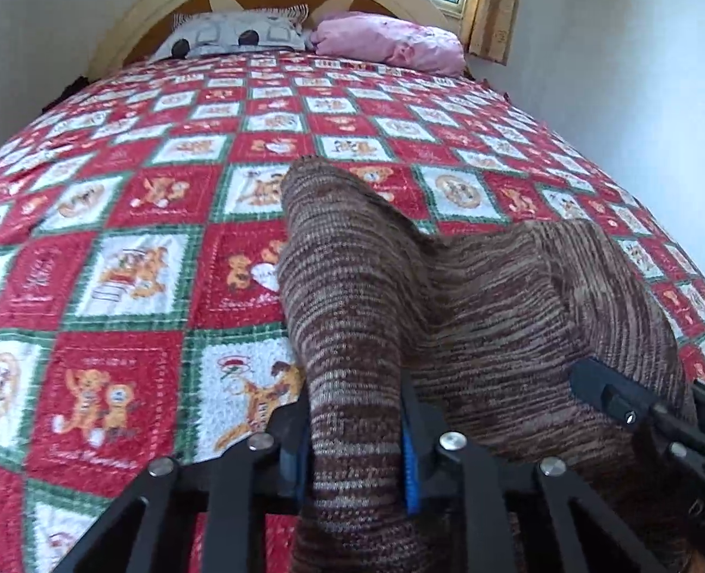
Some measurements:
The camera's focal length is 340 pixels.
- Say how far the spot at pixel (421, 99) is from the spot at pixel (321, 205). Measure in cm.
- About 61.4 cm.
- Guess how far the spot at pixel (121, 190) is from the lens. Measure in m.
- That's 0.245 m.
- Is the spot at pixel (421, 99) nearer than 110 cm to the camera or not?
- Yes
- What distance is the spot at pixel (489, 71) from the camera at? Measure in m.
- It's 1.403 m away.
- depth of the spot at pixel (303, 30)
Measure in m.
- Looks like 1.032 m.
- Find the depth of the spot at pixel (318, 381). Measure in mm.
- About 89 mm from the camera.
